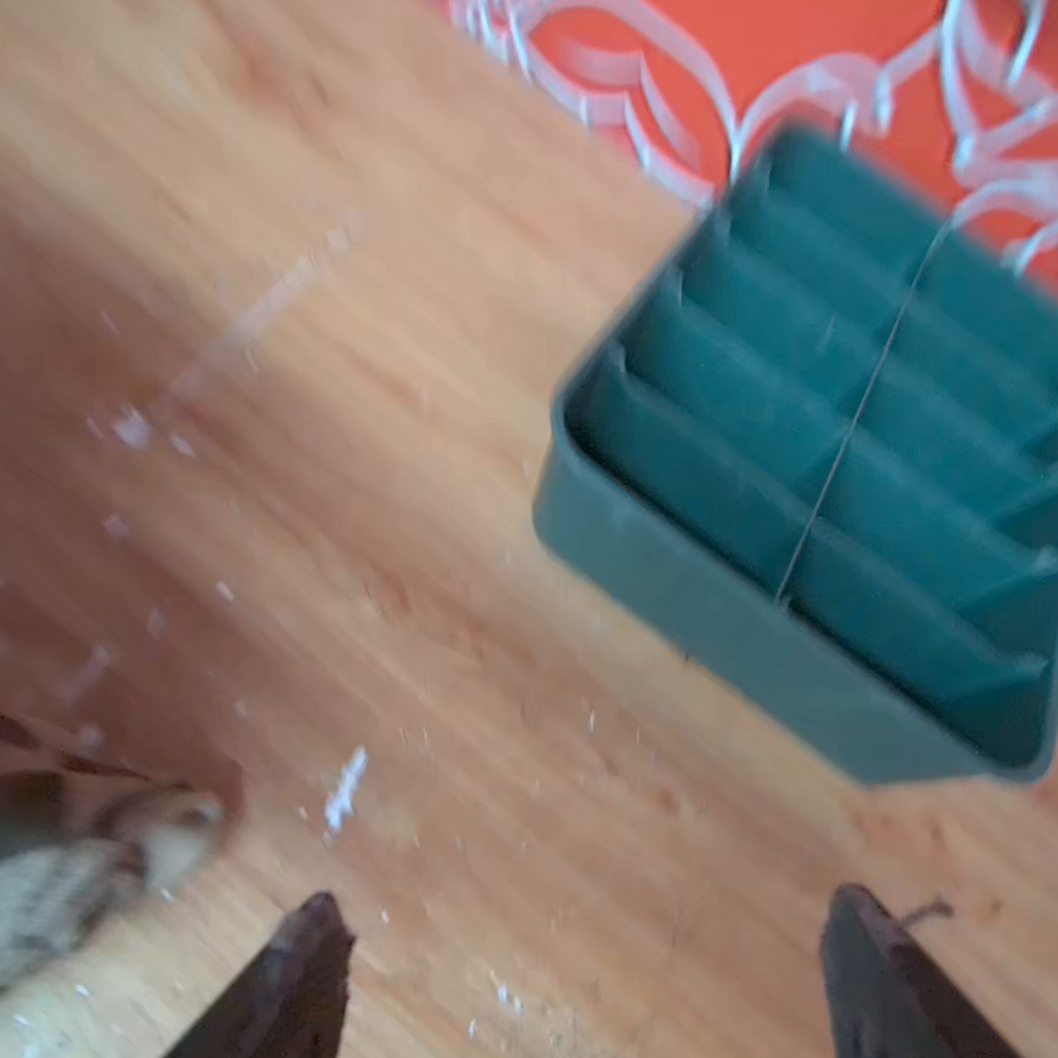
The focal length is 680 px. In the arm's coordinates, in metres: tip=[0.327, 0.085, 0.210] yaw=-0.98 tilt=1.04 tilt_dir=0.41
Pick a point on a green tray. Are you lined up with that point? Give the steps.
Green tray: pixel (844, 546)
Where the gripper would land if lowered vertically: (435, 961)
Gap right in the picture: about 0.153 m
Gap up in the picture: about 0.145 m
Picture right, in the arm's axes = (cos(yaw), sin(yaw)) = (cos(-0.98), sin(-0.98)) = (0.557, -0.830)
Picture up, in the arm's axes = (-sin(yaw), cos(yaw)) = (0.830, 0.557)
Move = gap right * picture right + gap up * picture up = 0.153 * (0.557, -0.830) + 0.145 * (0.830, 0.557) = (0.206, -0.046) m
New position = tip + move = (0.327, 0.085) + (0.206, -0.046) = (0.533, 0.039) m
Distance to move = sqrt(0.206^2 + (-0.046)^2) = 0.211 m
Lined up (within 0.02 m)? 0.211 >= 0.02, so no
